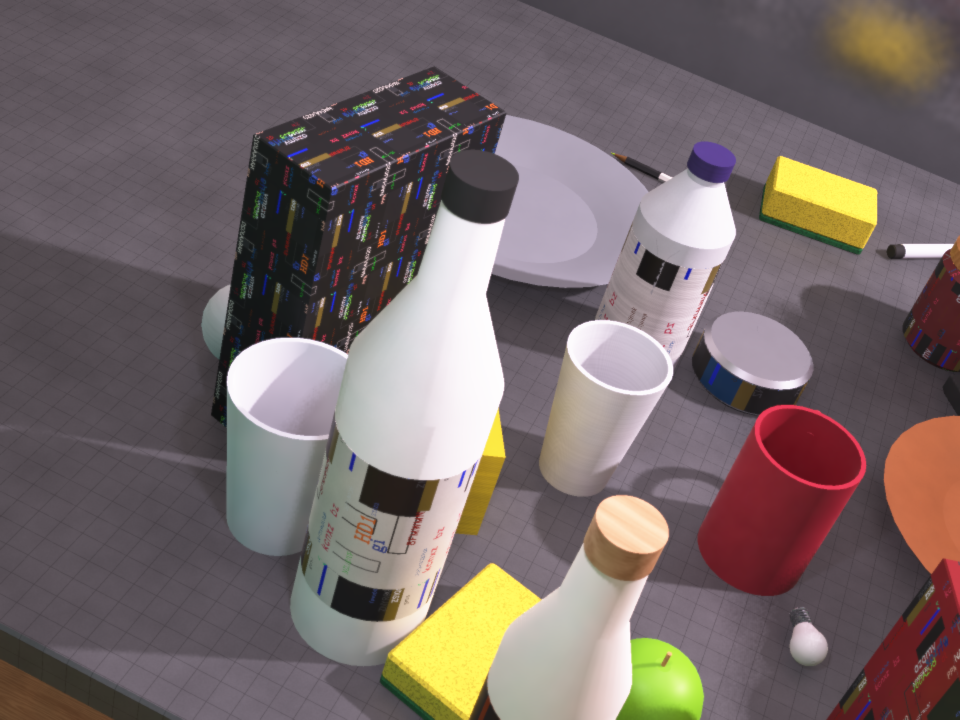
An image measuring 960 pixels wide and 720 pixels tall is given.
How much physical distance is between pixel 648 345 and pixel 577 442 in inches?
3.01

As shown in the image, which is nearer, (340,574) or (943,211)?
(340,574)

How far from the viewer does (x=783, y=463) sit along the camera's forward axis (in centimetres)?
84.3

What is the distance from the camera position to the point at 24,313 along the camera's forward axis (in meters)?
0.86

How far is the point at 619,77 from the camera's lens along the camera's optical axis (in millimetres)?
1312

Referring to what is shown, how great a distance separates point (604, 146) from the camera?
1.20m

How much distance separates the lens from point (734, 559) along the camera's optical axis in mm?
815

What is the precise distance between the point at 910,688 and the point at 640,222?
1.258 ft

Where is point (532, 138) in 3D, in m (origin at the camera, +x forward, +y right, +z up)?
(1.150, 0.046, 0.194)

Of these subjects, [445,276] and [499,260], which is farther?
[499,260]

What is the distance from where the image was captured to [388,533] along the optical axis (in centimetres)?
64.3

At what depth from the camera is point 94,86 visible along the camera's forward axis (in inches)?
42.25

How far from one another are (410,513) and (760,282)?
55.0cm

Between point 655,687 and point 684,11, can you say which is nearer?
point 655,687

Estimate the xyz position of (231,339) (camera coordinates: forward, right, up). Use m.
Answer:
(0.780, -0.148, 0.012)

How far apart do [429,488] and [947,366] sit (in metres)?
0.59

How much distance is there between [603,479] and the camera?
2.777ft
